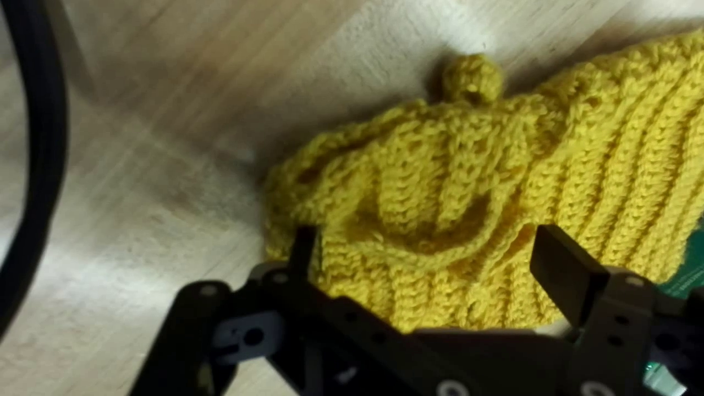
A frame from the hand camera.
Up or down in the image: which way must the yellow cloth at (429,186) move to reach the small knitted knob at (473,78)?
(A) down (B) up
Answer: (B)
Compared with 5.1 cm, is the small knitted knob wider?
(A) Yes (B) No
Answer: (B)
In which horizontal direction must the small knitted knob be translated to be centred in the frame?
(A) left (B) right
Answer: (A)
